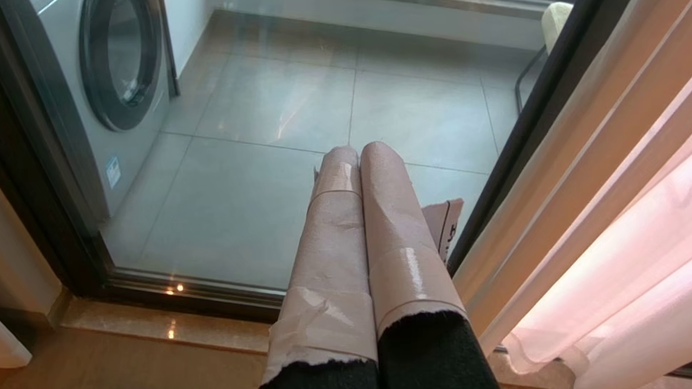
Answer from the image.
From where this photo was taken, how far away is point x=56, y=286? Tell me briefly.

From the lens, point x=56, y=286 is about 102.1 centimeters away.

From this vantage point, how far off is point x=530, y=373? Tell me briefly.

In camera coordinates, point x=530, y=373 has a depth of 107.6 centimeters.

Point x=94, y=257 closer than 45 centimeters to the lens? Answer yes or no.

no

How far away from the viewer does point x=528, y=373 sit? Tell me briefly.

The image puts point x=528, y=373 at a depth of 107.6 centimeters.

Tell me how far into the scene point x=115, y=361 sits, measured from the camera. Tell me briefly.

In camera coordinates, point x=115, y=361 has a depth of 98.8 centimeters.

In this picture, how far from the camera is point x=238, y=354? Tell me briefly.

Point x=238, y=354 sits 101.6 centimeters from the camera.

